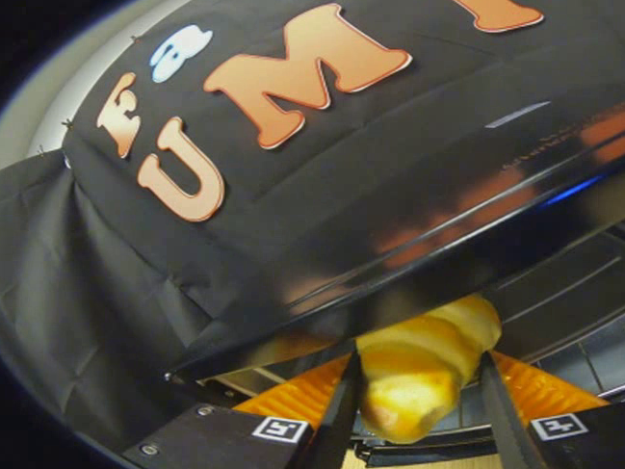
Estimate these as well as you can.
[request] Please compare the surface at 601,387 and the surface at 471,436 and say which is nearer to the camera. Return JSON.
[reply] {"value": "surface at 601,387"}
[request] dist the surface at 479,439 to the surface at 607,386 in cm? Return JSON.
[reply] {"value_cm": 9.1}
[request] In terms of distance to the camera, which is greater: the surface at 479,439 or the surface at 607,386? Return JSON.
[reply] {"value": "surface at 479,439"}
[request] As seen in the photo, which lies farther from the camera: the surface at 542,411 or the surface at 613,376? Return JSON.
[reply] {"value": "surface at 613,376"}
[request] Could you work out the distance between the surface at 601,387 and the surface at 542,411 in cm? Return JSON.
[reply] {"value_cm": 9.9}
